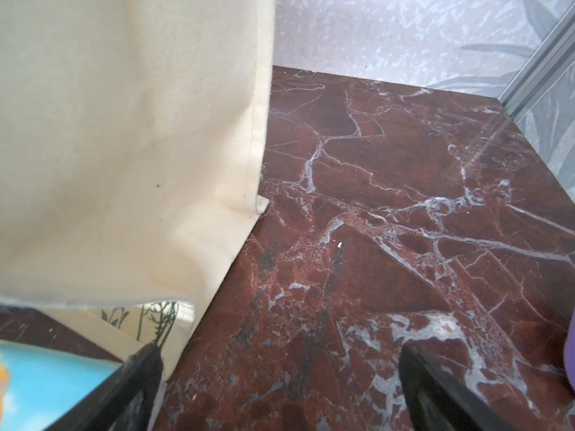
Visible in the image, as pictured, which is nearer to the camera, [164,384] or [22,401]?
[22,401]

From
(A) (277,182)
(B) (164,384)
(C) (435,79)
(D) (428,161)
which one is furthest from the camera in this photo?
(C) (435,79)

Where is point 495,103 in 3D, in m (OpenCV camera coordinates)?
(0.304, -0.152, 0.366)

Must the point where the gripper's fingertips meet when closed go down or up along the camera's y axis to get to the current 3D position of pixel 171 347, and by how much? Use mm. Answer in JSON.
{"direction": "down", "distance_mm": 22}

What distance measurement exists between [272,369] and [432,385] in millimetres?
96

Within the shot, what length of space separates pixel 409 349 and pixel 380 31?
16.05 inches

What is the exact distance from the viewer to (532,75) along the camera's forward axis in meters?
0.36

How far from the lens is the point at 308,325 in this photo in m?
0.16

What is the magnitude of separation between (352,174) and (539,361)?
0.18 metres

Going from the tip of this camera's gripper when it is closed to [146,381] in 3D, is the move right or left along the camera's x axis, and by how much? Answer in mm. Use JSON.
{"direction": "left", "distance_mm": 47}

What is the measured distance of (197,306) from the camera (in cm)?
15.4

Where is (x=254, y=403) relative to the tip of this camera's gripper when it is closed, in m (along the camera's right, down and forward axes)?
(-0.016, 0.048, 0.041)

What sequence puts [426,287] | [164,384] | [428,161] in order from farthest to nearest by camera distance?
[428,161]
[426,287]
[164,384]

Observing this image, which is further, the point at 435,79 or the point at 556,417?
the point at 435,79

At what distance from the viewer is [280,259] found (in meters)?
0.19

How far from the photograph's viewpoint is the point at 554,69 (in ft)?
1.14

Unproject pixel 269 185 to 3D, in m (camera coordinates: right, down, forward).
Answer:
(-0.018, -0.026, 0.230)

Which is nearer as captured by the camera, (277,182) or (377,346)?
(377,346)

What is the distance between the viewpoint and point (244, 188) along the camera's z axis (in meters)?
0.18

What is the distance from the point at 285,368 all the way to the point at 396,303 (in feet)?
0.30

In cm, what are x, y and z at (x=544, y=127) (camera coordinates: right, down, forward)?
(37.1, -11.9, 36.4)

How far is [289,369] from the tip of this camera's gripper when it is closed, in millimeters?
64

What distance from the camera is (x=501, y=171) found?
0.28 meters

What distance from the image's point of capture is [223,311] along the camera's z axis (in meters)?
0.16

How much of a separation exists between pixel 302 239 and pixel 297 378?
3.58 inches

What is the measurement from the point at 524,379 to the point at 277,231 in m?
0.19

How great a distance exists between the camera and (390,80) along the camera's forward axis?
1.326ft
